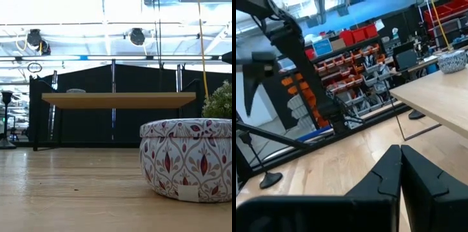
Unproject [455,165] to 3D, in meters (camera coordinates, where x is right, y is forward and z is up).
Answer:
(0.200, 0.380, -0.096)

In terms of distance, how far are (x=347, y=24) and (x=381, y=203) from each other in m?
4.557

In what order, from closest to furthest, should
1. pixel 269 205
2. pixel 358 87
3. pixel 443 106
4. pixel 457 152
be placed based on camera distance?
pixel 269 205, pixel 443 106, pixel 457 152, pixel 358 87

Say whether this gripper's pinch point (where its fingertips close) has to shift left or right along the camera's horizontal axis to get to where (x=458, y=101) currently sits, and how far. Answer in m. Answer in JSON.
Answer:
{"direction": "right", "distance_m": 0.126}

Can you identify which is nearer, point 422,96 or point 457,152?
point 422,96

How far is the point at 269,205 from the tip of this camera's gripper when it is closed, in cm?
8.0

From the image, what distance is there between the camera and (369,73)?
2497 millimetres

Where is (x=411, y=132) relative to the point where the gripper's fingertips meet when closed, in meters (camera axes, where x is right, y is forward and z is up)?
(0.150, 0.485, -0.029)

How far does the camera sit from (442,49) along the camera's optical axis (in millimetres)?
2783

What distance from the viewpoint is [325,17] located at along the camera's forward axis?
13.696 feet

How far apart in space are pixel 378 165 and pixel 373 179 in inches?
0.48

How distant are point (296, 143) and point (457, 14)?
3.898 m

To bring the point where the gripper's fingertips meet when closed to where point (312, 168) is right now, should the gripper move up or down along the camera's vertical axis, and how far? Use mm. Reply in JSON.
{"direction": "down", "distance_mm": 138}

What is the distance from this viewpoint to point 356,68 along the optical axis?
8.240 ft

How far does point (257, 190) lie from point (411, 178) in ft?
2.221

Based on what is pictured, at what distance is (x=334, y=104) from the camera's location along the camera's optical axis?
2.411 feet

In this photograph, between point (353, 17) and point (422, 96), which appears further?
point (353, 17)

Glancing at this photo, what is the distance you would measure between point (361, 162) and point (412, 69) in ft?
6.683

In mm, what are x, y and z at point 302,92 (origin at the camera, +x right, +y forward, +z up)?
(-672, 3028, 329)

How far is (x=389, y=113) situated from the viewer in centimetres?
78.6

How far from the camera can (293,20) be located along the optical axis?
60.2 cm

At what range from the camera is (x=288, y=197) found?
0.037 metres

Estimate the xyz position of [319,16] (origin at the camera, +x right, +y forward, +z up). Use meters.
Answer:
(-0.616, 4.174, 1.940)

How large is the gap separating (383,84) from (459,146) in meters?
2.154

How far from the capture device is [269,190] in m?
0.619

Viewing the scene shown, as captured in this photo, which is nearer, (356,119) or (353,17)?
(356,119)

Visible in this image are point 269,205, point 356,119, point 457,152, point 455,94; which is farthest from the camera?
point 356,119
